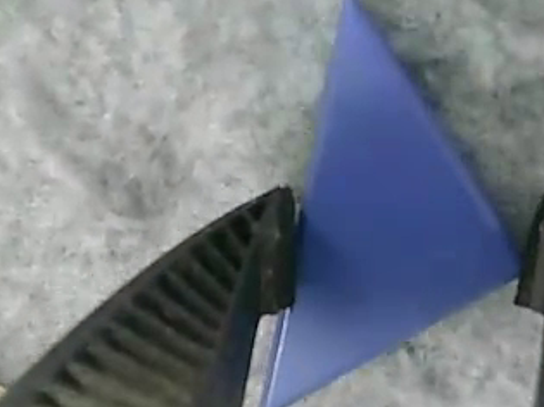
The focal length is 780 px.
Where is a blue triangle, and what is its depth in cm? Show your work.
Location: (379, 169)
Opposite edges: (303, 205), (512, 245)
Apparent size = √((512 − 303)² + (245 − 205)²) = 213 px
Actual size ≈ 3.1 cm
Depth = focal length × actual size / apparent size = 780 × 3.1 / 213 = 11.4 cm
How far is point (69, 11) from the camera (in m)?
0.115
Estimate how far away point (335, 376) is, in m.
0.120
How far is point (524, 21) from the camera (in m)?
0.111
